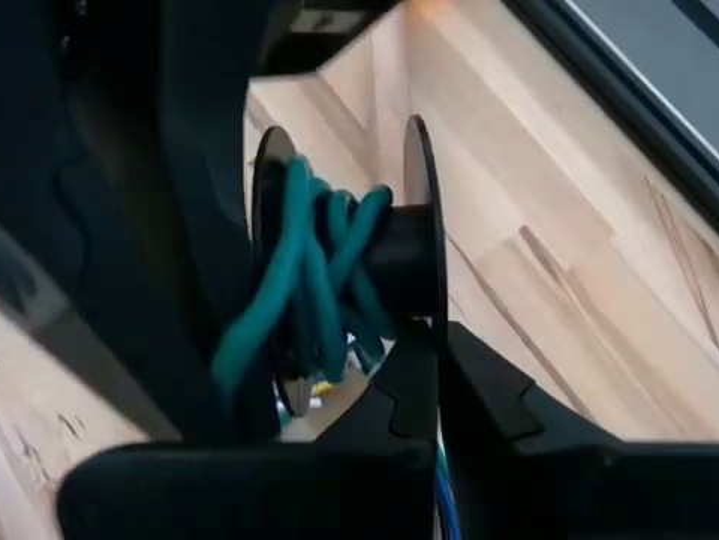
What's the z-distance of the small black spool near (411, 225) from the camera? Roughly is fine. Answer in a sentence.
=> The range from the camera to the small black spool near (411, 225) is 11 centimeters.
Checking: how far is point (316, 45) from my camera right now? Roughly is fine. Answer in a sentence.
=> Relative to the camera, point (316, 45) sits at a depth of 14 centimeters.
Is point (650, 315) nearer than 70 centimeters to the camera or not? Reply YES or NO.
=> YES
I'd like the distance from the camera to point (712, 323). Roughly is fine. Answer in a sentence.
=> Point (712, 323) sits 28 centimeters from the camera.
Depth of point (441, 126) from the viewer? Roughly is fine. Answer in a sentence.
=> The range from the camera to point (441, 126) is 31 centimeters.
